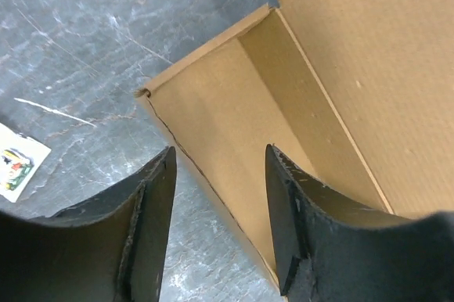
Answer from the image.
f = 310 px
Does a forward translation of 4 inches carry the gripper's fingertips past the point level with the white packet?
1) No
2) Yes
2

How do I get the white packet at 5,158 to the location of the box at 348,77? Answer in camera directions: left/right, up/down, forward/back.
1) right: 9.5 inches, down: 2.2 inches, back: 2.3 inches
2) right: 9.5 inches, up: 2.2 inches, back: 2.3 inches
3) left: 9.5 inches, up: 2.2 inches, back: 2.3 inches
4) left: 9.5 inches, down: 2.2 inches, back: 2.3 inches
2

